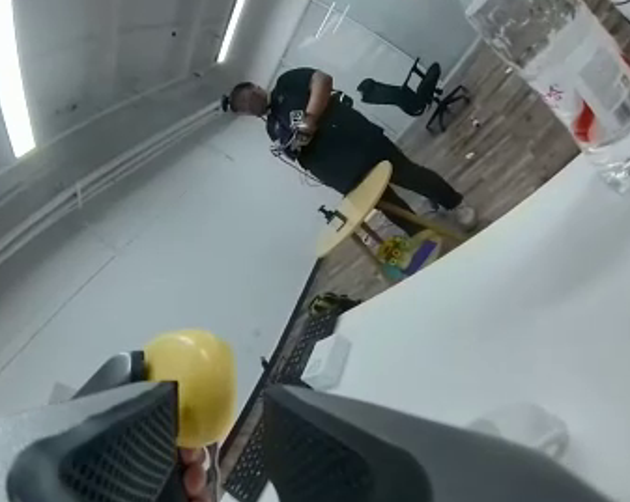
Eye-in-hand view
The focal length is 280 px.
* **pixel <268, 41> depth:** 162.0 in
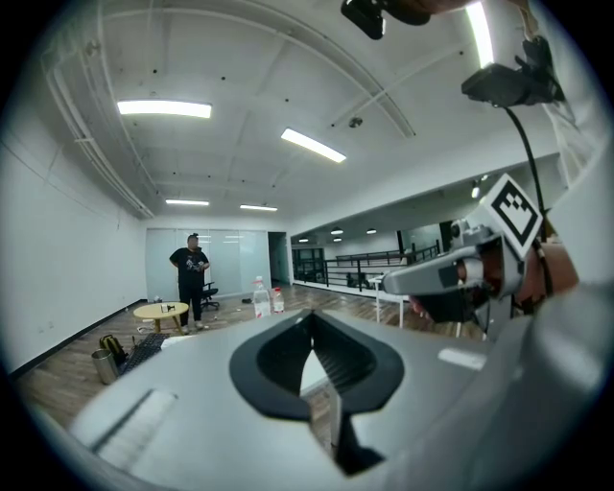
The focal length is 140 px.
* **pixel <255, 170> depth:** 151.4 in
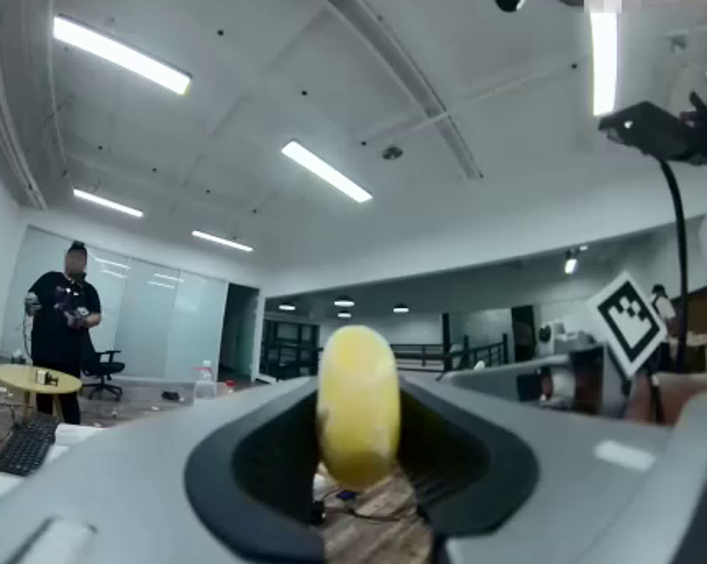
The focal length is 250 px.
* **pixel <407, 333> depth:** 255.2 in
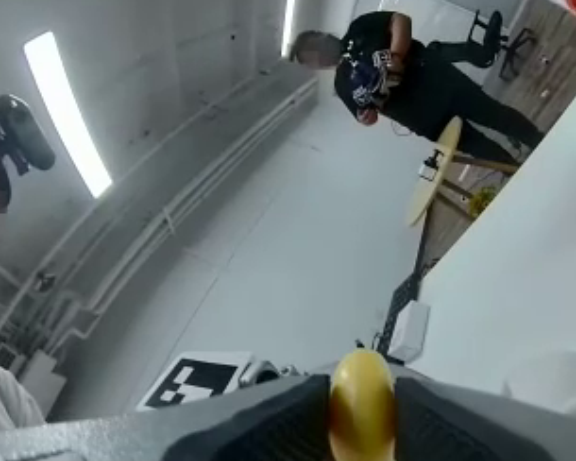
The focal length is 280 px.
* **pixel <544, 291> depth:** 6.9 in
